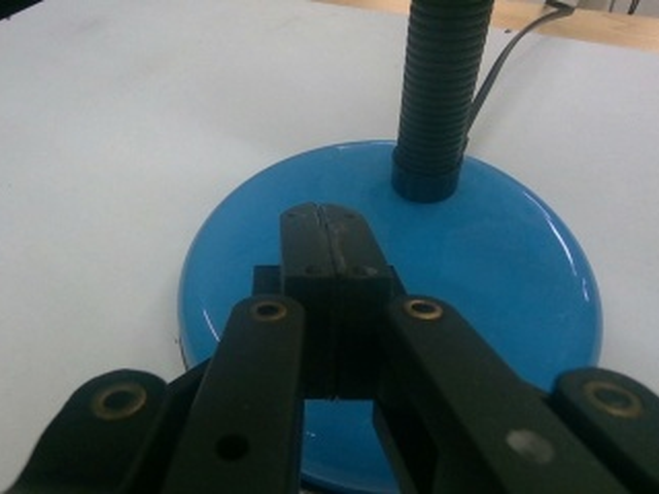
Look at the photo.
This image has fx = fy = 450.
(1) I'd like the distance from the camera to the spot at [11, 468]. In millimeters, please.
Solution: Approximately 128 mm
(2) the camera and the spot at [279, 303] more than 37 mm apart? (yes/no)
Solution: Yes
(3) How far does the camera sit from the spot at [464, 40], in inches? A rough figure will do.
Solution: Approximately 5 in
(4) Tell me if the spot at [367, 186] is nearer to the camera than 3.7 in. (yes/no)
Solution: No
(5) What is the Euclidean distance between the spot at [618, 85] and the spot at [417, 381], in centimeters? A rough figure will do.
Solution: Approximately 27 cm
